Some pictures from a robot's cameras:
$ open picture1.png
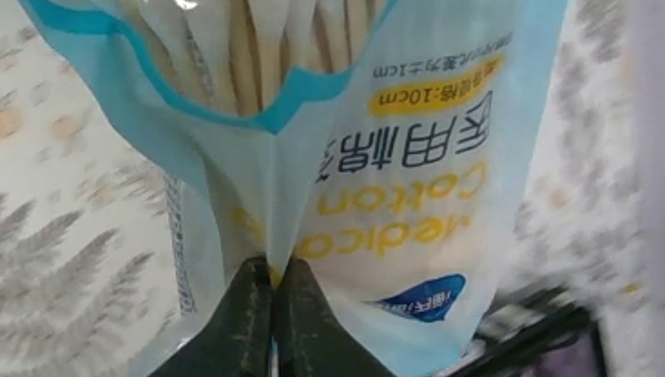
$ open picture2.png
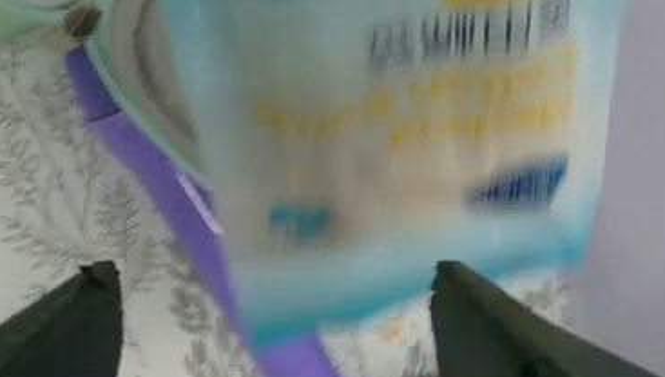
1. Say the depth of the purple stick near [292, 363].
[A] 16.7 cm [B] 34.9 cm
[B] 34.9 cm
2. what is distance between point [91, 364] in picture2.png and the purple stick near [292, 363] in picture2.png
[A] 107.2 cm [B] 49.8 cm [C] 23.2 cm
[C] 23.2 cm
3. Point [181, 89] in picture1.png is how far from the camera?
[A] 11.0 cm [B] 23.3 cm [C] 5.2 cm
[A] 11.0 cm
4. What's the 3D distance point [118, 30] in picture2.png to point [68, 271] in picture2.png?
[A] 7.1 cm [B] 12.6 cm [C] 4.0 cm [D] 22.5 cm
[B] 12.6 cm
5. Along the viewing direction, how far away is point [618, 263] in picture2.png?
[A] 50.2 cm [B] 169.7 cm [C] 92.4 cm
[A] 50.2 cm
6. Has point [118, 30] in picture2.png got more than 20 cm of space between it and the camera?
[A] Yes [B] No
[A] Yes
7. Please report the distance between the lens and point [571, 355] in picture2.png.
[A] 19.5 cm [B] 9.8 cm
[B] 9.8 cm
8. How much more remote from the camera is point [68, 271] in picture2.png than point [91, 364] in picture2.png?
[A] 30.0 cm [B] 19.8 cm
[B] 19.8 cm
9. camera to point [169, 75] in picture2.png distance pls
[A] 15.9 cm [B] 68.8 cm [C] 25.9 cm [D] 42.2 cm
[C] 25.9 cm
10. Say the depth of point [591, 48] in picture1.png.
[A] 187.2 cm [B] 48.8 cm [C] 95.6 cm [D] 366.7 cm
[B] 48.8 cm
